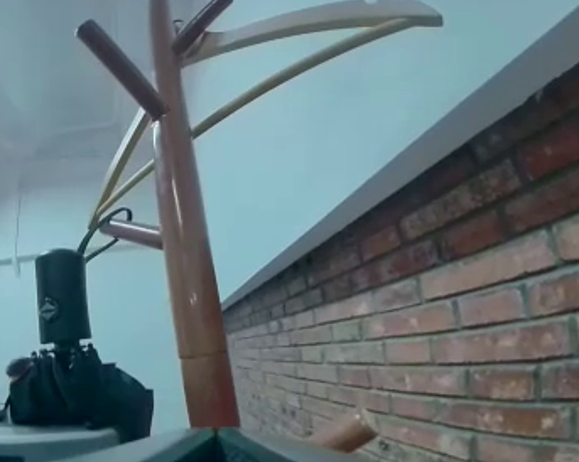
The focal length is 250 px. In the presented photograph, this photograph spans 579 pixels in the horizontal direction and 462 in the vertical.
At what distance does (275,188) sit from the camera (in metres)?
0.673

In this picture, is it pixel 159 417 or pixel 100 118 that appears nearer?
pixel 159 417

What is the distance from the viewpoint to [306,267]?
80.3cm

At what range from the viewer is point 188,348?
0.425 feet

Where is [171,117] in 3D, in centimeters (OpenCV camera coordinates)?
(-8.8, -9.6, 19.1)

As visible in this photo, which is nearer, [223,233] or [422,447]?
[422,447]

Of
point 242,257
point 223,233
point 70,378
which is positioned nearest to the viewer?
point 70,378

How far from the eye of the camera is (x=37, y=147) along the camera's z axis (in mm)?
1678

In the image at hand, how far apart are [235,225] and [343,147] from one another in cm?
58.0

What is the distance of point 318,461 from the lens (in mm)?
60

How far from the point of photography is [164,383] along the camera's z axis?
4.682 feet

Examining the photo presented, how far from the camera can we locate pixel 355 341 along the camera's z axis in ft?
2.005

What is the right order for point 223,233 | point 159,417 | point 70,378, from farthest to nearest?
point 159,417 > point 223,233 > point 70,378

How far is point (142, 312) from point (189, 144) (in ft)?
6.023

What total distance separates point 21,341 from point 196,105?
2.057m

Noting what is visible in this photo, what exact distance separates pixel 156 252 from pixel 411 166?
191.6 centimetres

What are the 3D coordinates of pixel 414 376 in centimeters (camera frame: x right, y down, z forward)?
(26.8, 27.1, 45.9)

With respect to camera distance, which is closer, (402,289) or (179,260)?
(179,260)

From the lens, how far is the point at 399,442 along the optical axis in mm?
447

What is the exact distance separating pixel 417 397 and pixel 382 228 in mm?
350

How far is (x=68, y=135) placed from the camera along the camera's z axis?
1779 millimetres

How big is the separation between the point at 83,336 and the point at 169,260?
7.5 cm

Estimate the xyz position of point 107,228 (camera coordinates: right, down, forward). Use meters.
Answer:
(-0.154, -0.010, 0.186)
